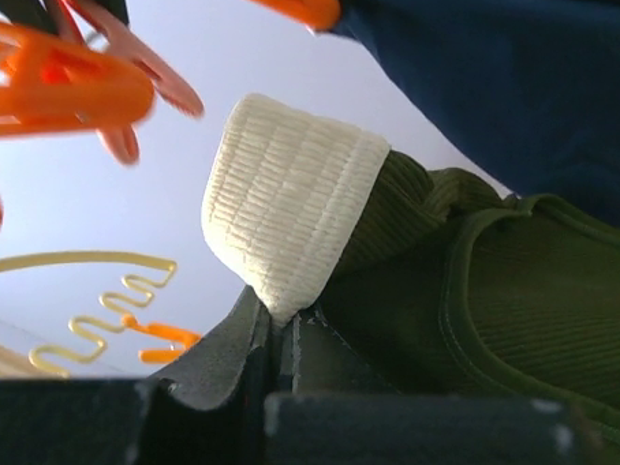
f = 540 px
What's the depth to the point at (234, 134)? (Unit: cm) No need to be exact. 12 cm
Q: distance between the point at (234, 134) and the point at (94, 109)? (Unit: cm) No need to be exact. 4 cm
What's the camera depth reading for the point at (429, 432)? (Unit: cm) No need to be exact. 3 cm
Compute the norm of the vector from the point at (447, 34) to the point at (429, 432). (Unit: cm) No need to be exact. 18 cm
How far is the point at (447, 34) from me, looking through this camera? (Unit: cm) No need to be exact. 19 cm
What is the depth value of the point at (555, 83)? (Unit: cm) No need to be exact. 19 cm
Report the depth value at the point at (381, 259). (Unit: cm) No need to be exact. 14 cm
